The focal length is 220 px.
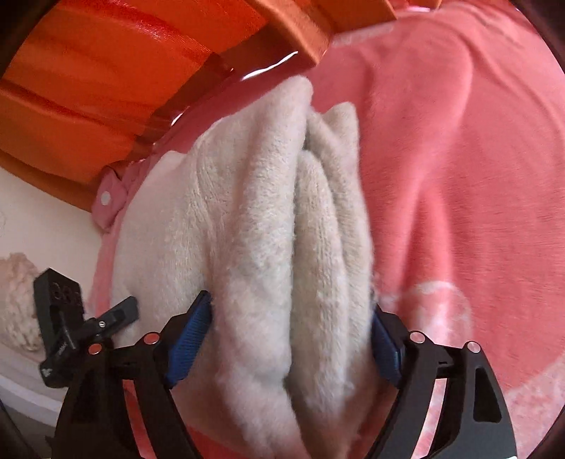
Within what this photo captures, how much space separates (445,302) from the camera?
82mm

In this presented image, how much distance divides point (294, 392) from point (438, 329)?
0.07 metres

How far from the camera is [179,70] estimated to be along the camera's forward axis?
12.78 inches

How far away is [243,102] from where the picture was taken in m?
0.31

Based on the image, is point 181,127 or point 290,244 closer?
point 290,244

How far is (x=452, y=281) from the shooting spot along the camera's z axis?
0.08 meters

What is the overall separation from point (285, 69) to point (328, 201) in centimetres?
31.8

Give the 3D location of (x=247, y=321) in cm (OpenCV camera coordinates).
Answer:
(-1.4, 3.4, 8.1)

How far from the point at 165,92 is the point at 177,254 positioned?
472 mm

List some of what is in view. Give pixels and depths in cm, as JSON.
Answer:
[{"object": "white snap", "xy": [106, 198], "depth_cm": 51.7}, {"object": "pink blanket", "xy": [459, 177], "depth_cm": 9.8}, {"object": "garment", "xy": [268, 212], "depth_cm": 9.0}]

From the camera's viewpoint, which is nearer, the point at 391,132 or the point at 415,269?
the point at 415,269

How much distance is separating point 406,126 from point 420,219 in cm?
7.5

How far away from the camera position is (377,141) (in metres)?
0.13

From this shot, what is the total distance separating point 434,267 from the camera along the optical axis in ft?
0.30

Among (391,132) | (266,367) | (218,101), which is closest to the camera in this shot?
(266,367)

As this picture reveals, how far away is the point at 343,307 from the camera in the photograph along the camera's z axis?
8.2cm

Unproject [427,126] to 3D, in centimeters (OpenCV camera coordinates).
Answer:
(10.4, -7.8, 11.5)

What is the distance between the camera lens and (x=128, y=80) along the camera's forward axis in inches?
11.55
